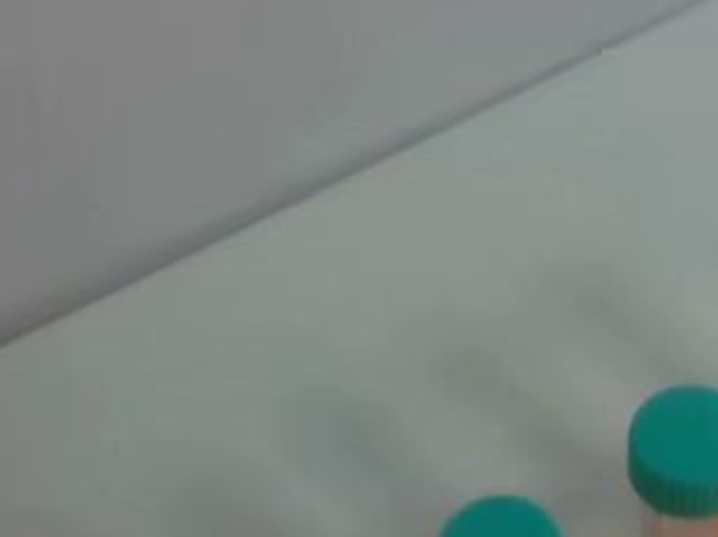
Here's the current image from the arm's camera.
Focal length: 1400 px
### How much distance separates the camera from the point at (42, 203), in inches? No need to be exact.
approximately 16in

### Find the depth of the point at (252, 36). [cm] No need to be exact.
approximately 40cm

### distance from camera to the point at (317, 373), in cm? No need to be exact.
approximately 40cm

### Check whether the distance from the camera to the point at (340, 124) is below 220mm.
no

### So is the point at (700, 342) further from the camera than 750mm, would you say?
no

